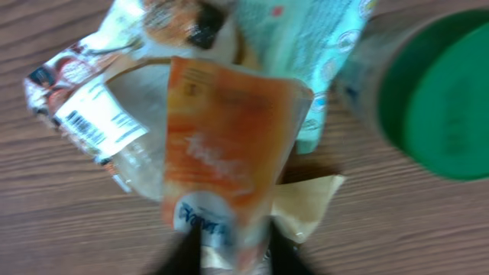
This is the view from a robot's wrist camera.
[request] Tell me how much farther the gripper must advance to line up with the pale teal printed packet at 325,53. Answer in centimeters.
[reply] 6.5 centimeters from the fingertips.
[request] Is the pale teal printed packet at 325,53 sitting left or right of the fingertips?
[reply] Right, as far as I can tell.
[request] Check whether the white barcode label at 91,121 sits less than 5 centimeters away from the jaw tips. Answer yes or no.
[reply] No.
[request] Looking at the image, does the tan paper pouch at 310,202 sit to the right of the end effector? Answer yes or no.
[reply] Yes.
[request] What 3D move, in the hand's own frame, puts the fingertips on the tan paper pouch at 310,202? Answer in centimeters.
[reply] Move 5.8 centimeters to the right, 6.8 centimeters down and 9.7 centimeters forward.
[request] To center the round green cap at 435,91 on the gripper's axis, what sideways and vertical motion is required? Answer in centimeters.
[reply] The sideways and vertical offset from the gripper's axis to the round green cap at 435,91 is 7.0 centimeters to the right and 4.9 centimeters up.
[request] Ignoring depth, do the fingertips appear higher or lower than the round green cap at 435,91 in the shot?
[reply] In the shot, the fingertips appear lower than the round green cap at 435,91.
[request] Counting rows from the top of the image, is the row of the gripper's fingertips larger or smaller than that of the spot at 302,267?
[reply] The row number is smaller for the gripper's fingertips.
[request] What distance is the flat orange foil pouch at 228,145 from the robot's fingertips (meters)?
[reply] roughly 0.034 meters
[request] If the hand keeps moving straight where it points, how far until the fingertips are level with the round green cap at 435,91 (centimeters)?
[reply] 1.6 centimeters more.
